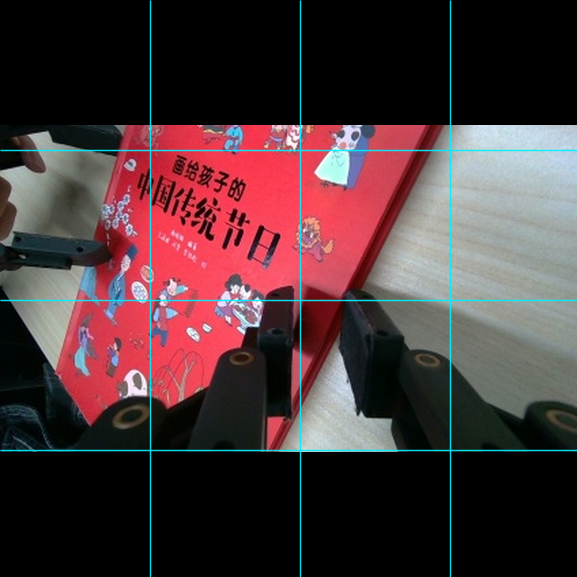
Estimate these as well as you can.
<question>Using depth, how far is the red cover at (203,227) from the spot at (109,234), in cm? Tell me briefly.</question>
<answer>approx 9.0 cm</answer>
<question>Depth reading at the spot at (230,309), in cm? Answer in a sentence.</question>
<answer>It's roughly 11.4 cm from the lens.</answer>
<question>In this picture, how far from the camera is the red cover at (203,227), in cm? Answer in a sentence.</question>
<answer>I'd estimate 12.8 cm.</answer>
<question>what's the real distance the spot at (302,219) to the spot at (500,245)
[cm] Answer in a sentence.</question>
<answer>They're about 6.0 cm apart.</answer>
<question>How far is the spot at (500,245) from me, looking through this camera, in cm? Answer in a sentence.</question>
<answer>The camera is 8.8 cm from the spot at (500,245).</answer>
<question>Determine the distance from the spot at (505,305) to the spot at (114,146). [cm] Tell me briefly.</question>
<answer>Just about 22.1 cm.</answer>
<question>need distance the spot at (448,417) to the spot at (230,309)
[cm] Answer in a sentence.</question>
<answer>It's about 8.2 cm.</answer>
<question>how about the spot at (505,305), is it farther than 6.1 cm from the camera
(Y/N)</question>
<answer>Y.</answer>
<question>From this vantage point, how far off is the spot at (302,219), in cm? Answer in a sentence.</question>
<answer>I'd estimate 9.8 cm.</answer>
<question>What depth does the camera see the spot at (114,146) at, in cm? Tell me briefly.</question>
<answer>Maybe 18.5 cm.</answer>
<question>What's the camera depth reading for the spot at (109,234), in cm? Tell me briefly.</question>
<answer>Approximately 18.0 cm.</answer>
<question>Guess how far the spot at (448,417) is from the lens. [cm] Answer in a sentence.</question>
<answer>It's 4.9 cm away.</answer>
